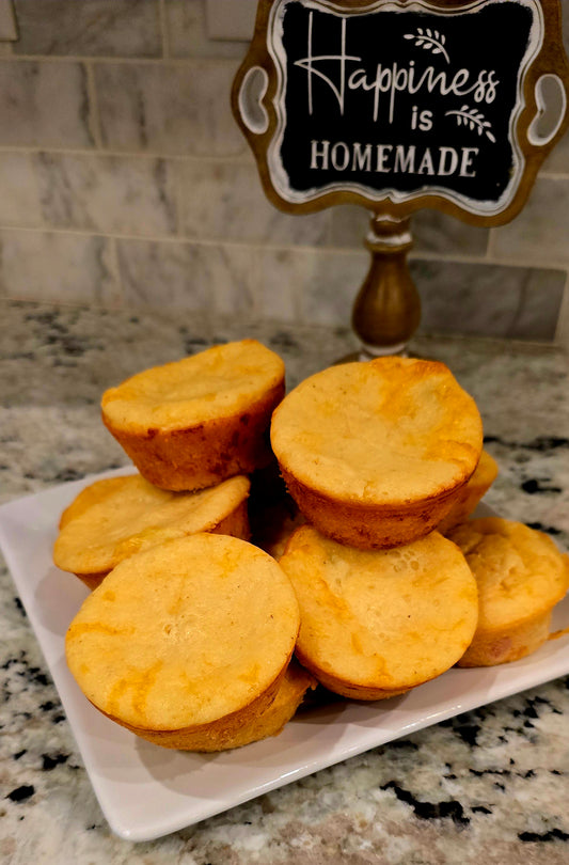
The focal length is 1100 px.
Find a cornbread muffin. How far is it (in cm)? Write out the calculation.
Location: (187, 641)
Opposite edges: (84, 692), (291, 587)
Apparent size = √((291 - 84)² + (692 - 587)²) = 232 px
Physical size ≈ 7.0 cm
Depth = focal length · physical size / apparent size = 1100 · 7.0 / 232 = 33.2 cm
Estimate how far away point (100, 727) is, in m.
0.344
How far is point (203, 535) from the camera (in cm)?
35.2
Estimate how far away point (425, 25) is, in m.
0.410
